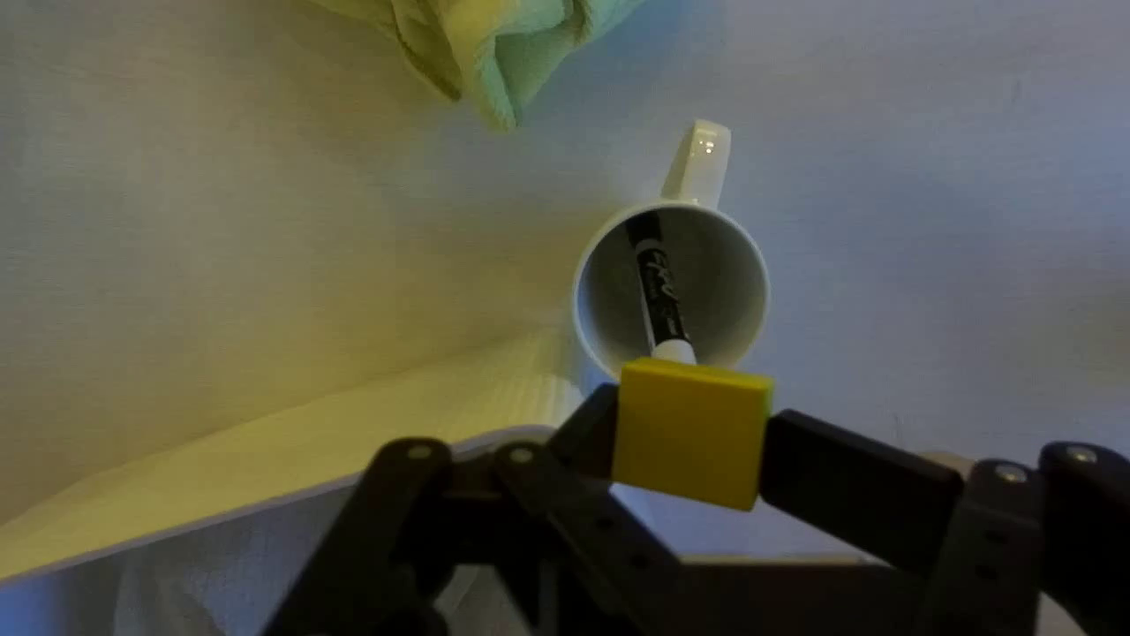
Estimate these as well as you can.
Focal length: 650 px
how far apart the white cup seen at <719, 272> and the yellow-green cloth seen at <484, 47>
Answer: 5.6 in
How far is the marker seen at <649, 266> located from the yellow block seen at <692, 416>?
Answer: 5.9 in
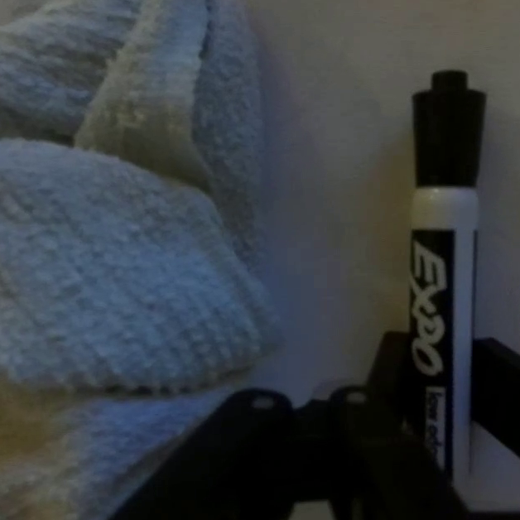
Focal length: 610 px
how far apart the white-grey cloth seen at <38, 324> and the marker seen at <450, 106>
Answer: 3.9 in
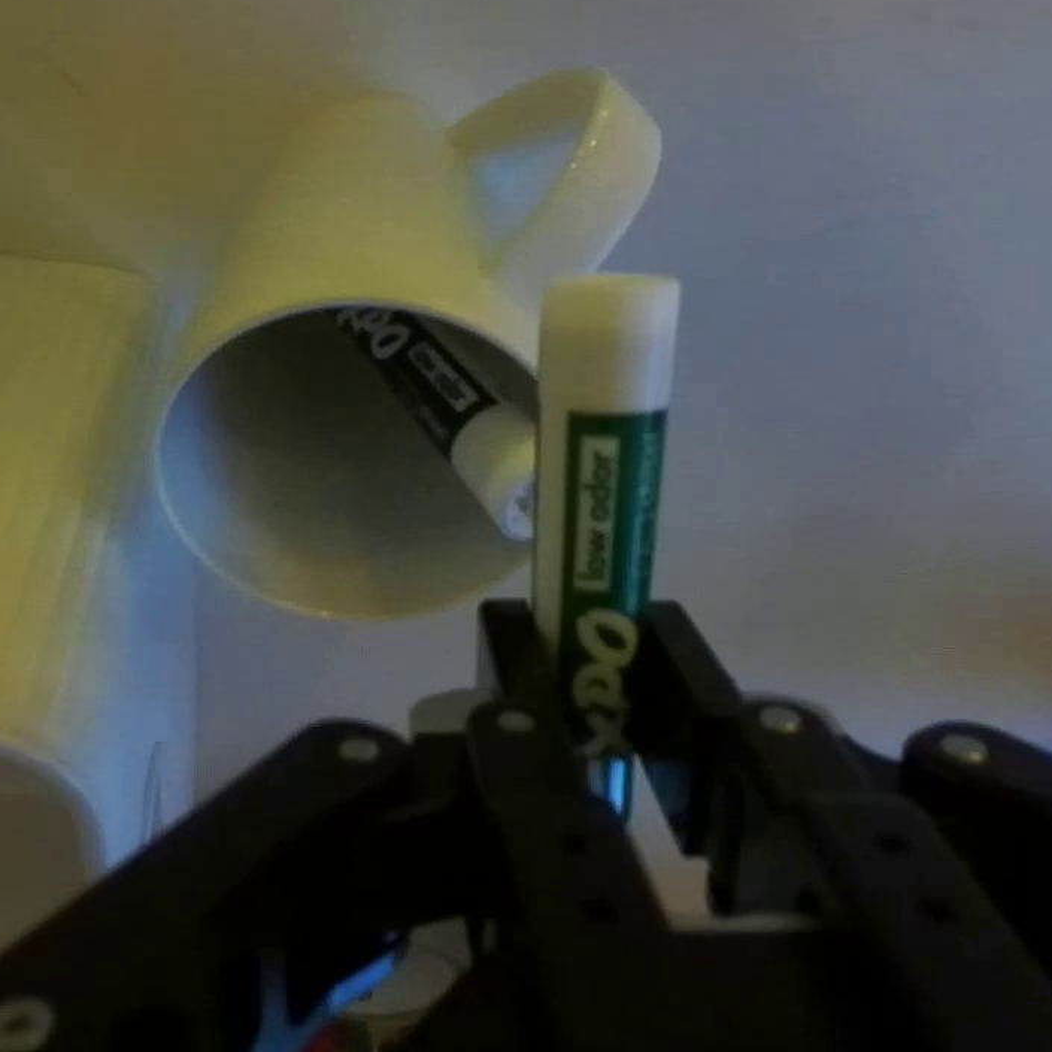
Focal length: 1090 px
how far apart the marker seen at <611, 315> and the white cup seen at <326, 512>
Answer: 4.7 in
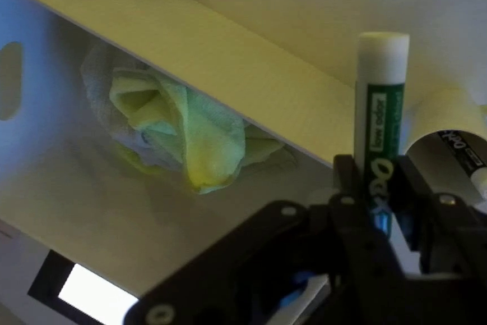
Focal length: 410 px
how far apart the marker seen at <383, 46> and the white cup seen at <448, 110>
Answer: 9.0 in
